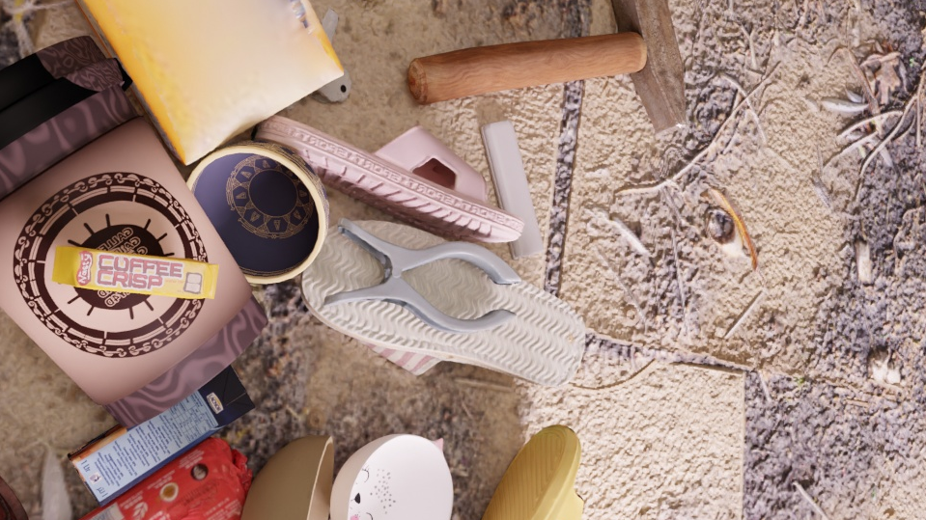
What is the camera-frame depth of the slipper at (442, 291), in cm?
77.1
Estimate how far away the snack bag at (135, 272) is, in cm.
54.4
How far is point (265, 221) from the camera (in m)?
0.671
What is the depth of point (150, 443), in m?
0.639
